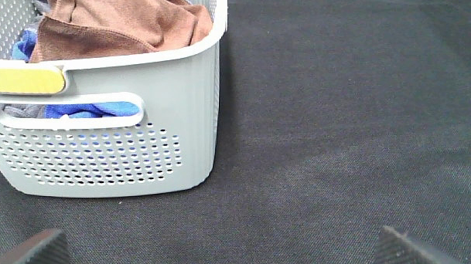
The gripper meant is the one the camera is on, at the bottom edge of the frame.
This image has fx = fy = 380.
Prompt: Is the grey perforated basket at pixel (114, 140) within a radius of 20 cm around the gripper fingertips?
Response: No.

